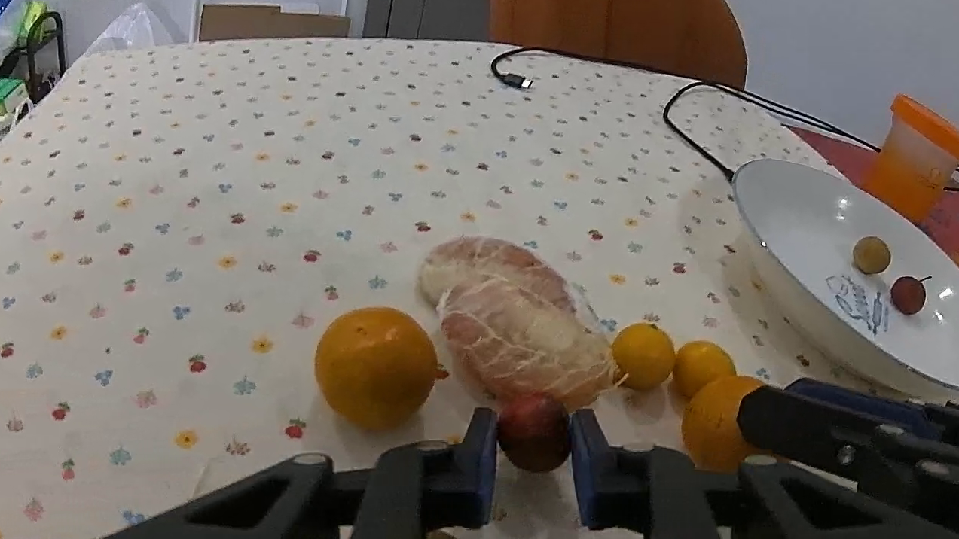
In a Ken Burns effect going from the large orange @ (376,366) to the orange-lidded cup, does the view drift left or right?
Right.
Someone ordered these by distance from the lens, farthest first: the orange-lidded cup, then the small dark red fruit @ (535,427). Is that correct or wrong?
Correct.
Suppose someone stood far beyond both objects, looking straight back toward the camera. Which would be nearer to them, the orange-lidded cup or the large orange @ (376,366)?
The orange-lidded cup.
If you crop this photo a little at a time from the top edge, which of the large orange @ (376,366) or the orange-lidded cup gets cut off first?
The orange-lidded cup.
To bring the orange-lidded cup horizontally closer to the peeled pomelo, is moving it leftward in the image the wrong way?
No.
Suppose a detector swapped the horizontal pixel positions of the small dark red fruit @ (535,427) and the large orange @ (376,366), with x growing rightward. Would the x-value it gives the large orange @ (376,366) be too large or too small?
Too large.
